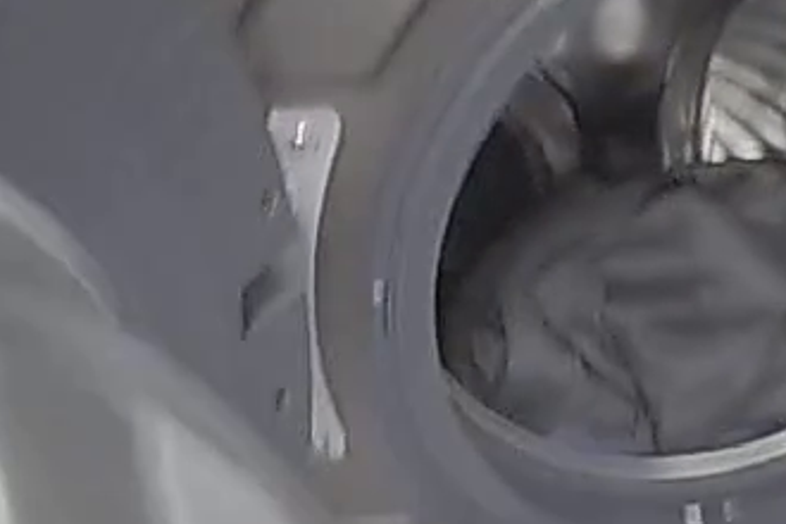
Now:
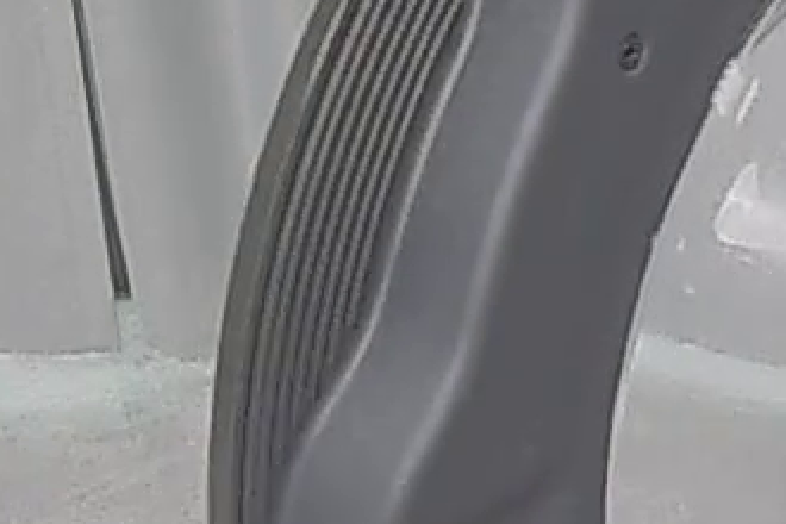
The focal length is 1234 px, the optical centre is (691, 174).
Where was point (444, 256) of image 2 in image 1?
out of view
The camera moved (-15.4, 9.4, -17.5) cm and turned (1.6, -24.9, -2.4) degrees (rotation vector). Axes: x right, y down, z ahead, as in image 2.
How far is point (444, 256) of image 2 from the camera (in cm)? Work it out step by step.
Match in image 1: out of view, so can't triangulate
Estimated depth ≈ 23.1 cm
